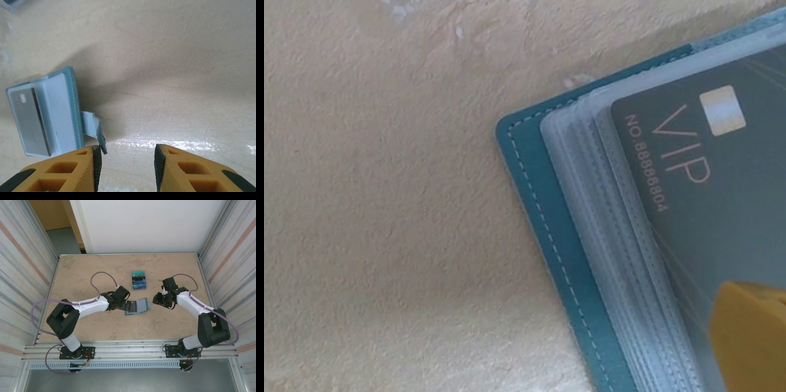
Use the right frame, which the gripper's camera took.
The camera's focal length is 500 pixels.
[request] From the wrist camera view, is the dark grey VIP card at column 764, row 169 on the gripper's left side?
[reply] no
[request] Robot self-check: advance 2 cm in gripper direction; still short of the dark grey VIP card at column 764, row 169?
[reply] yes
